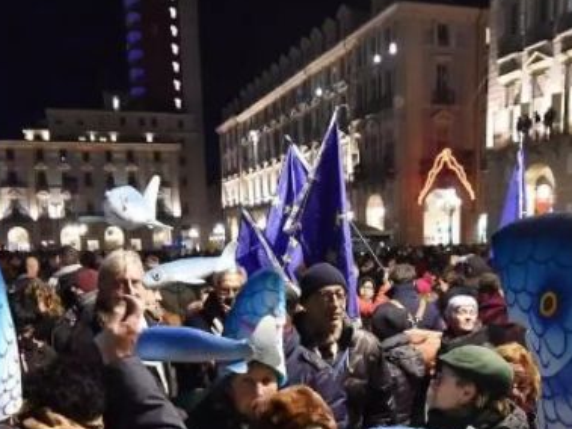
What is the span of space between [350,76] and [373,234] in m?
14.1

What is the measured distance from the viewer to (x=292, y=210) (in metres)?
5.90

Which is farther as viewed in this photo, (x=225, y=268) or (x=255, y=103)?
(x=255, y=103)

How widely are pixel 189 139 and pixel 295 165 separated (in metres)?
61.6

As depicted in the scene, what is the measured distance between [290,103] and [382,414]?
1688 inches

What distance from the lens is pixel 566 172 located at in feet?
69.2

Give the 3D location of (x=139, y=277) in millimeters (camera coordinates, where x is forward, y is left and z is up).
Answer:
(2642, 684, -286)

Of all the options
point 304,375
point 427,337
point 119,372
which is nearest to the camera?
point 119,372

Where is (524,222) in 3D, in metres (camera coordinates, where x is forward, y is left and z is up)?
(1.26, -0.51, -0.01)

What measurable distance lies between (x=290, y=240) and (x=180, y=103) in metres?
65.3

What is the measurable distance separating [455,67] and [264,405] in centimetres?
3192

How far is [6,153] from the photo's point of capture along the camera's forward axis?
5868cm

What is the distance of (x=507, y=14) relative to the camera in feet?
81.0

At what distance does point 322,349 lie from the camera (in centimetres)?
365

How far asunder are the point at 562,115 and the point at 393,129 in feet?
37.4

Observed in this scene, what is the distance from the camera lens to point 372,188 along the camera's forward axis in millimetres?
34177

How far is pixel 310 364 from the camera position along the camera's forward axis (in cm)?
325

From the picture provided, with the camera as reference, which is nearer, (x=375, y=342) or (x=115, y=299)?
(x=115, y=299)

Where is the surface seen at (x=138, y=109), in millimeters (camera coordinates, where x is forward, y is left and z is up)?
(65667, 17428, 12340)

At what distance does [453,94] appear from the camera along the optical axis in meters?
31.5

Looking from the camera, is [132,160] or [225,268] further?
[132,160]

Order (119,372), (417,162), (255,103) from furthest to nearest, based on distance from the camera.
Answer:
1. (255,103)
2. (417,162)
3. (119,372)

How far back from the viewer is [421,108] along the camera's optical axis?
1221 inches
